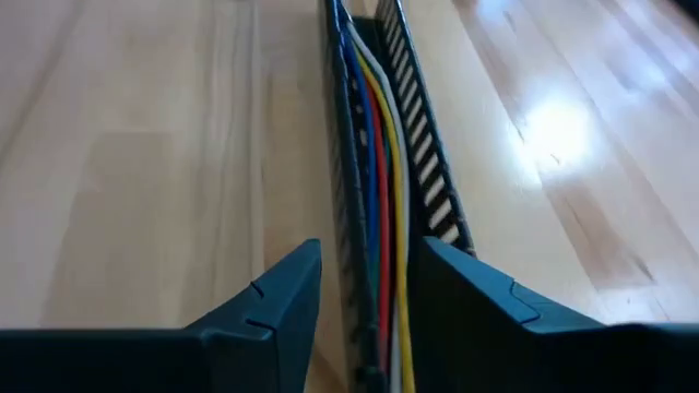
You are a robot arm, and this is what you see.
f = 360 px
The slotted black duct at (413, 140) to the pale wooden tabletop at (142, 142), how far?
Answer: 14.7 cm.
Range to the slotted black duct at (413, 140)?
Answer: 20.9 cm.
Give the depth of the surface at (557, 57) relative to the camera.
Answer: 31.9 cm.
The pale wooden tabletop at (142, 142): less than 8 cm from camera? Return a boolean.
Answer: False
If I'm looking through this camera, how far away is the surface at (187, 84)?
Answer: 20.8 cm.
Does the camera see the surface at (531, 47) from a shorter distance than the surface at (189, 319)? Return a boolean.
Answer: False
